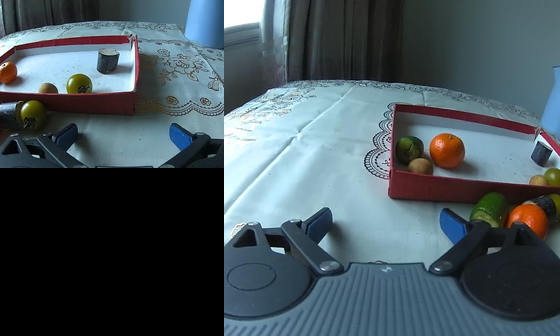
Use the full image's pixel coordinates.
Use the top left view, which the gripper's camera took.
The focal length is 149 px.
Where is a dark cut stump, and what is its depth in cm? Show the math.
Pixel: (107, 63)
Edge pixels: (106, 74), (109, 48)
Apparent span = sqrt((109 - 106)^2 + (74 - 48)^2) = 26 px
Real span ≈ 4.3 cm
Distance from the camera = focal length * real span / apparent span = 149 * 4.3 / 26 = 24.6 cm
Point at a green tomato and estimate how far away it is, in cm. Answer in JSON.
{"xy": [79, 84], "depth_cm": 17.5}
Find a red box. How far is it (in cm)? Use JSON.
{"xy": [93, 99], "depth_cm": 15.6}
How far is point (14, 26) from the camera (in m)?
0.643
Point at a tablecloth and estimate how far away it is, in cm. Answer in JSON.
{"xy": [194, 84], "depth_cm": 22.5}
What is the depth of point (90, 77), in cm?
23.5
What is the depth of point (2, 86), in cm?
21.5
